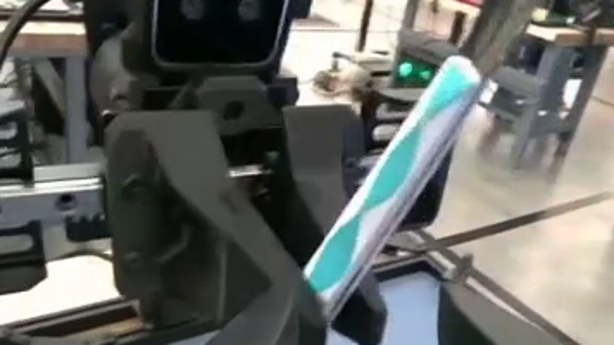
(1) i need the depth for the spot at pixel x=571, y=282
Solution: 2.44 m
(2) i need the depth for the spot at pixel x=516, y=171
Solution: 3.55 m
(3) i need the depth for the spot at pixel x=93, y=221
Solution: 0.18 m
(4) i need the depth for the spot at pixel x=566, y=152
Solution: 3.99 m
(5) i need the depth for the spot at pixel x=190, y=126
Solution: 0.17 m
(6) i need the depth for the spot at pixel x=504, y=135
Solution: 4.13 m
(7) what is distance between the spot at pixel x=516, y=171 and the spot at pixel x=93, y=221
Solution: 3.65 m
